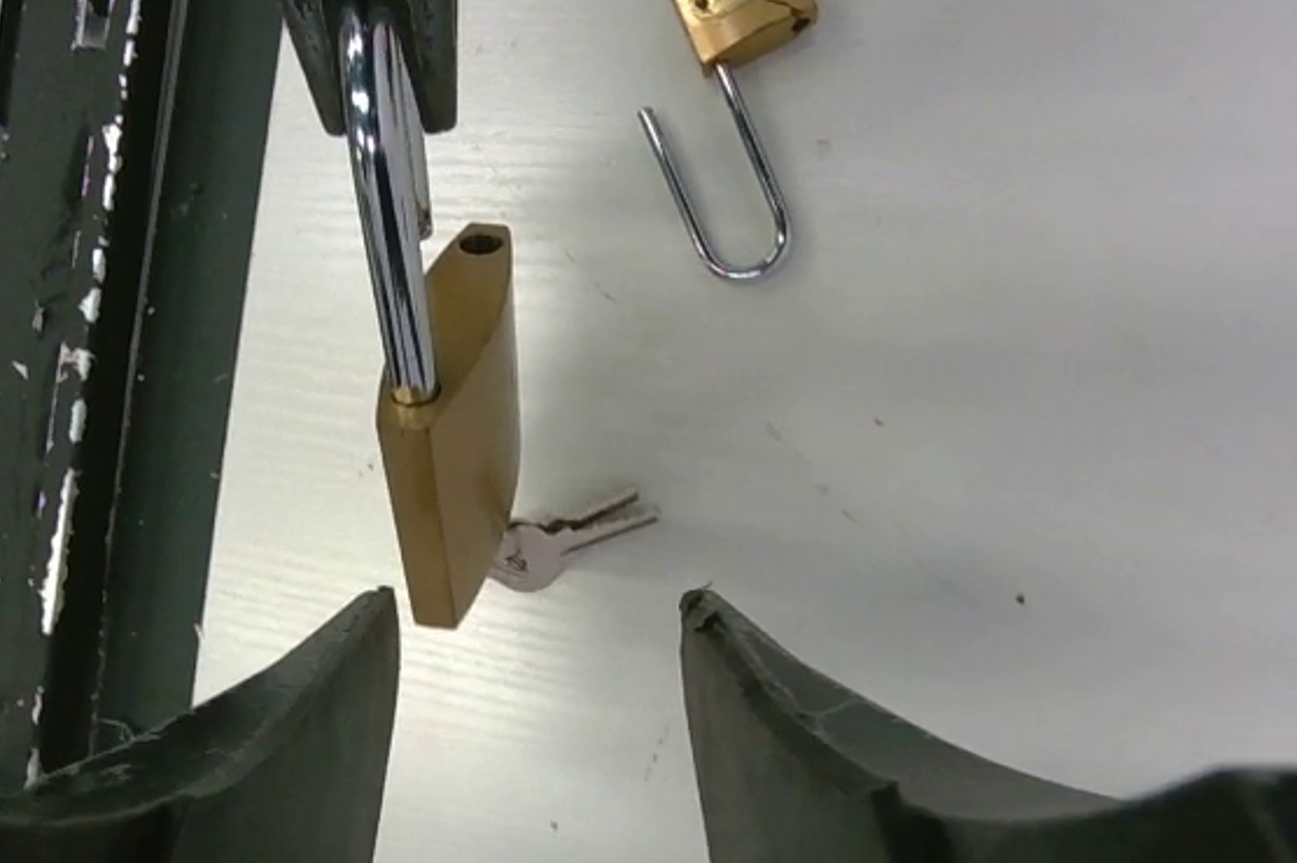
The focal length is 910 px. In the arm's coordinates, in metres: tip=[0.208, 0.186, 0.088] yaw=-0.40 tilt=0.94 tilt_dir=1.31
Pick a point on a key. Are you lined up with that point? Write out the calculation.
Key: at (537, 546)
Where the gripper would land if lowered vertically: (601, 582)
Gap right in the image ≈ -0.017 m
Gap up in the image ≈ 0.009 m
Image right, in the arm's axes = (cos(yaw), sin(yaw)) = (cos(-0.40), sin(-0.40)) = (0.921, -0.389)
Image up, in the arm's axes = (-sin(yaw), cos(yaw)) = (0.389, 0.921)
Move = gap right × image right + gap up × image up = -0.017 × (0.921, -0.389) + 0.009 × (0.389, 0.921) = (-0.012, 0.015) m
New position = tip + move = (0.208, 0.186) + (-0.012, 0.015) = (0.196, 0.201) m
Distance to move = √((-0.012)² + 0.015²) = 0.019 m
Lined up (within 0.02 m)? 0.019 < 0.02, so yes
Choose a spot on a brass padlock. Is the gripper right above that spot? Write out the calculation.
Brass padlock: at (449, 390)
Where the gripper would land if lowered vertically: (601, 582)
Gap right in the image ≈ -0.014 m
Gap up in the image ≈ 0.035 m
Image right, in the arm's axes = (cos(yaw), sin(yaw)) = (cos(-0.40), sin(-0.40)) = (0.921, -0.389)
Image up, in the arm's axes = (-sin(yaw), cos(yaw)) = (0.389, 0.921)
Move = gap right × image right + gap up × image up = -0.014 × (0.921, -0.389) + 0.035 × (0.389, 0.921) = (0.001, 0.038) m
New position = tip + move = (0.208, 0.186) + (0.001, 0.038) = (0.209, 0.224) m
Distance to move = √(0.001² + 0.038²) = 0.038 m
Lined up (within 0.02 m)? 0.038 ≥ 0.02, so no
